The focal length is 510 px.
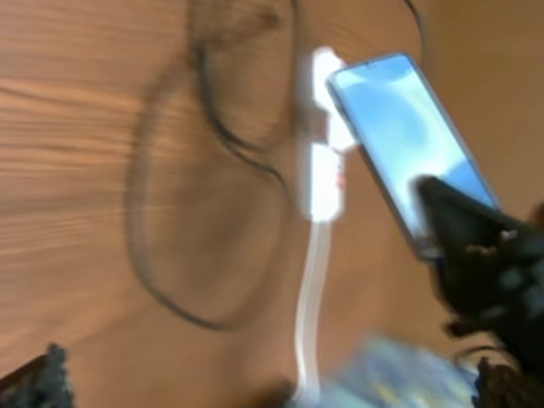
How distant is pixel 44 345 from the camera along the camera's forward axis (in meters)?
0.36

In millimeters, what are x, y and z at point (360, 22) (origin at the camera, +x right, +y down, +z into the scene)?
(120, -247, 695)

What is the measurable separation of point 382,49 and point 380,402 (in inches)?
29.86

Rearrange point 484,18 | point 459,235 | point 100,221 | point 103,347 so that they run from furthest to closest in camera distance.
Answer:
1. point 484,18
2. point 103,347
3. point 100,221
4. point 459,235

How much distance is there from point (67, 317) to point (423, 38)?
805mm

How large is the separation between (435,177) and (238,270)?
26.5 cm

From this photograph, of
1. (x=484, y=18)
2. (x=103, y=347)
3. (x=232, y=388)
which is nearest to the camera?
(x=103, y=347)

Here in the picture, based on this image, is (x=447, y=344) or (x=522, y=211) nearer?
(x=522, y=211)

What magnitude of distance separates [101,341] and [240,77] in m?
0.27

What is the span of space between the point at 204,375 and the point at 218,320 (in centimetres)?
5.9

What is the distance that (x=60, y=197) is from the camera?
0.35 metres

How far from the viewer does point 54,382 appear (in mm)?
90

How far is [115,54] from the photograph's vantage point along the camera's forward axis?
1.197ft

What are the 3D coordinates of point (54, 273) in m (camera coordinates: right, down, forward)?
(-0.151, 0.048, 0.357)

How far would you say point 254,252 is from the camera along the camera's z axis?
57.8cm

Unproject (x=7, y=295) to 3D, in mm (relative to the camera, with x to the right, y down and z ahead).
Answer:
(-170, 59, 329)

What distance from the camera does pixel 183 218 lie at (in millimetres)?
463

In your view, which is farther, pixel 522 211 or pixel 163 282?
pixel 522 211

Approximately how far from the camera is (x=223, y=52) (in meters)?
0.46

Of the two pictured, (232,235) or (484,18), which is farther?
(484,18)

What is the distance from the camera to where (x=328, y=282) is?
2.556ft

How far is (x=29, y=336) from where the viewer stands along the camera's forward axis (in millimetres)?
349

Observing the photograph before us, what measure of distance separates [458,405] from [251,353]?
624 millimetres
